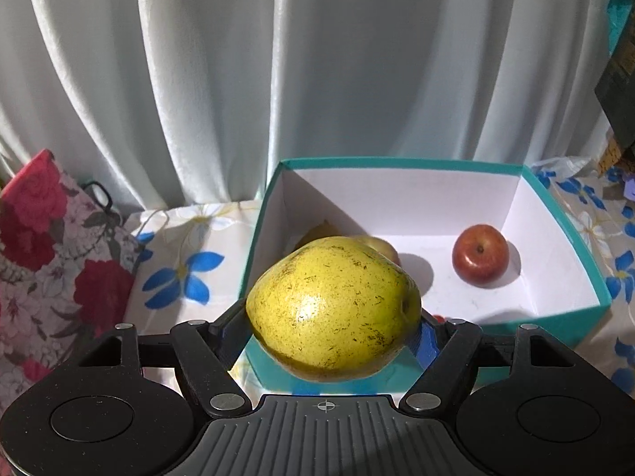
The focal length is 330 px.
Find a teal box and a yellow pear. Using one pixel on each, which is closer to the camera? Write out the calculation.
Teal box: pixel (414, 203), depth ≈ 37.6 cm
Yellow pear: pixel (335, 309), depth ≈ 10.1 cm
Depths: 10.1 < 37.6
Answer: yellow pear
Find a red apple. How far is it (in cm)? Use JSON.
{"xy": [480, 251], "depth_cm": 31.8}
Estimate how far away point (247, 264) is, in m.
0.237
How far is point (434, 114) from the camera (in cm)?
46.1
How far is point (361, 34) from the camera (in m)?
0.357
